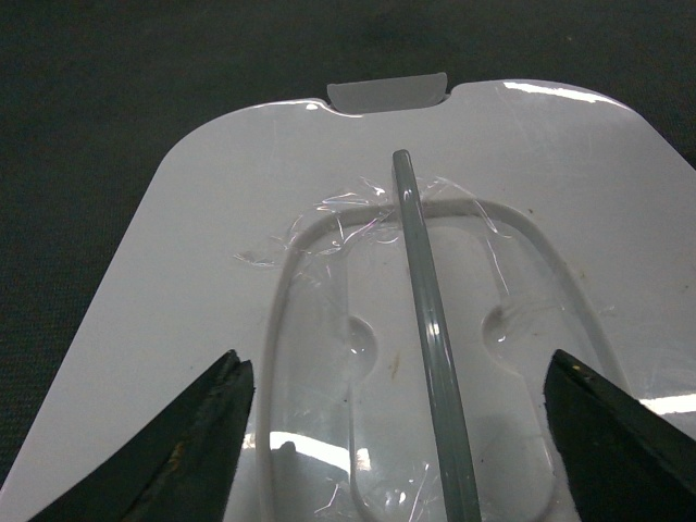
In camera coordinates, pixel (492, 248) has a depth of 0.158 m.
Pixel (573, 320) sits 0.137 m from the camera.
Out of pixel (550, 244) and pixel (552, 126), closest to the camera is pixel (550, 244).
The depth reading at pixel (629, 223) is 0.163 m.
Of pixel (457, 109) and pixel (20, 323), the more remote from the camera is pixel (457, 109).
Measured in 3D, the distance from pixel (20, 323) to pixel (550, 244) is 0.198 m.
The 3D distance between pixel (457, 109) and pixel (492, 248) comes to 0.106 m.
